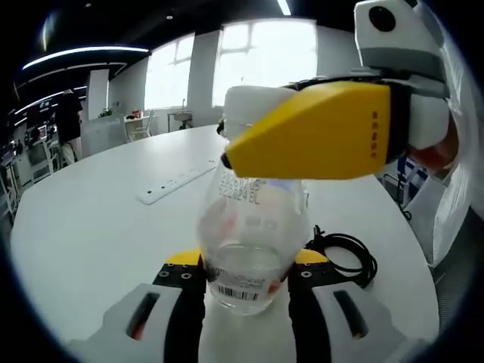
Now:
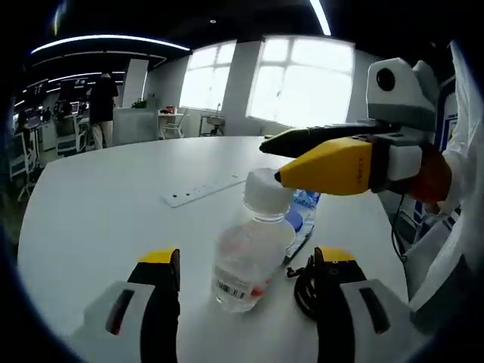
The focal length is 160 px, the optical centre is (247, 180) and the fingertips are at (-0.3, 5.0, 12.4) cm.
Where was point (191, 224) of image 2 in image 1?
[172, 218]
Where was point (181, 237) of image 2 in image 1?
[162, 234]
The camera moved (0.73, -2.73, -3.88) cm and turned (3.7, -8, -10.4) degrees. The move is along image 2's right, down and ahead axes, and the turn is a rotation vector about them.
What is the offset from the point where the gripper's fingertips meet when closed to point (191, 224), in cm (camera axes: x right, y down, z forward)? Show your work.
Same point in image 1: (172, 218)
Lens distortion: small
Corrected for the turn = (172, 218) rotated by (-3.7, 8, 10.4) degrees = (191, 215)
Shift in y = 215 − 224 = -9 px, too small to triangulate
Estimated depth ≈ 28.5 cm
Right of the camera ≈ -10.6 cm
Down from the camera ≈ 8.6 cm
Offset = (right, down, depth) − fingertips = (-10.6, 8.6, 28.5) − (-0.3, 5.0, 12.4) = (-10.3, 3.6, 16.1) cm
Would closing now pinch that exact spot? no
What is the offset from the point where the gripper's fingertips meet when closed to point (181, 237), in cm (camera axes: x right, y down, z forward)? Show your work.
Same point in image 1: (162, 234)
Lens distortion: too large to triangulate
Estimated depth ≈ 24.9 cm
Right of the camera ≈ -11.5 cm
Down from the camera ≈ 9.9 cm
Offset = (right, down, depth) − fingertips = (-11.5, 9.9, 24.9) − (-0.3, 5.0, 12.4) = (-11.2, 4.9, 12.5) cm
Would closing now pinch that exact spot? no
